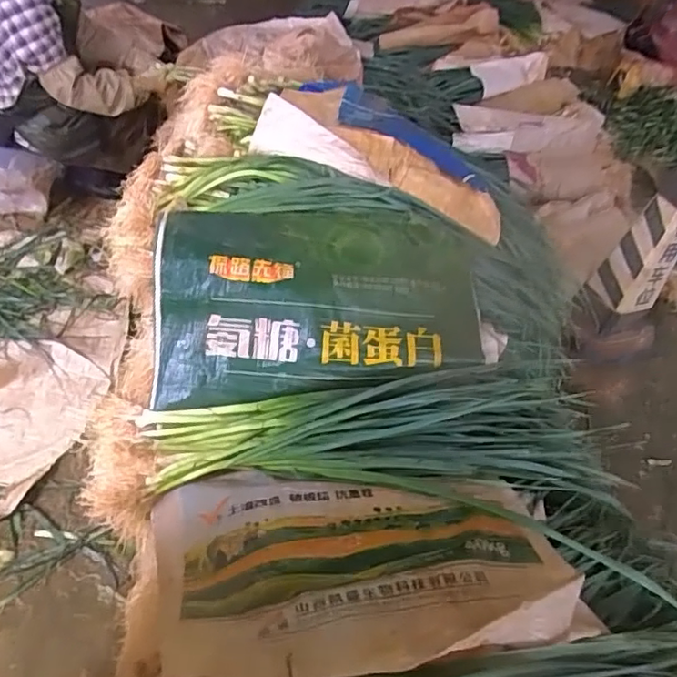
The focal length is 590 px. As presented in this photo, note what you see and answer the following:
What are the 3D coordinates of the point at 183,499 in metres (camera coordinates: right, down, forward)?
(-0.225, 0.233, 0.854)

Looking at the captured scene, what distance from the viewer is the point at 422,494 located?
85.9cm

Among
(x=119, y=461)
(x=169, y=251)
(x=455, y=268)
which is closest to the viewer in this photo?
(x=119, y=461)

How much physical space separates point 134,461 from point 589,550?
653 millimetres

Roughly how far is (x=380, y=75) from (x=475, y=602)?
2.137 meters

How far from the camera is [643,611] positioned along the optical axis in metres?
0.804

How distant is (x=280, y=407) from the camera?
3.161ft

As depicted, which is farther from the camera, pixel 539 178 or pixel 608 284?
pixel 539 178

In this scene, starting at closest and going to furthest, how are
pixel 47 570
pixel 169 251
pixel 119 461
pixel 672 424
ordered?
pixel 119 461
pixel 169 251
pixel 47 570
pixel 672 424

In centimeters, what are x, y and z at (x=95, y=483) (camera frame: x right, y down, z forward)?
(-34.8, 20.8, 84.7)

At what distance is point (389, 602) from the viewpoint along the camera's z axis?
2.154 ft

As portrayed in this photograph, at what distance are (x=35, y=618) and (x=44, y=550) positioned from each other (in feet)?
0.454

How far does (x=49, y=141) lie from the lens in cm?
187.6

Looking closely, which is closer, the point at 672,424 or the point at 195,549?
the point at 195,549

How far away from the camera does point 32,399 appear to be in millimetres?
1520

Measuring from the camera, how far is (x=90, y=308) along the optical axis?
1748 mm

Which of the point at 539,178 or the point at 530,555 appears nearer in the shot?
the point at 530,555

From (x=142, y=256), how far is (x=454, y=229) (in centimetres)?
59.9

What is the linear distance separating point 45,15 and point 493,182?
126.2 cm

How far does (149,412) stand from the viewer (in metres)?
0.943

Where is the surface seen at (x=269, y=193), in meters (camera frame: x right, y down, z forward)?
(-0.129, -0.273, 1.111)

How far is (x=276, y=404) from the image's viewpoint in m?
0.971

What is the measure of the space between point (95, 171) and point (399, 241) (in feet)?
4.832
